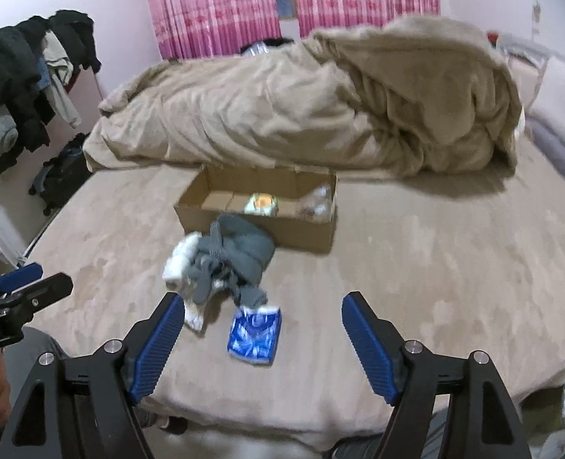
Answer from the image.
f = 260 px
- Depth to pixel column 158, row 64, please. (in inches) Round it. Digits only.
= 26
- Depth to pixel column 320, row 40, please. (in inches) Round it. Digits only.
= 20
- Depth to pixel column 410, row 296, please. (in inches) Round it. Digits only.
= 13
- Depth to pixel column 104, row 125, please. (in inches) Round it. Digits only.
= 24
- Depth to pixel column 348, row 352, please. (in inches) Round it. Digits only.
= 11
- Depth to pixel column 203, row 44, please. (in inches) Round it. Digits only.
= 84
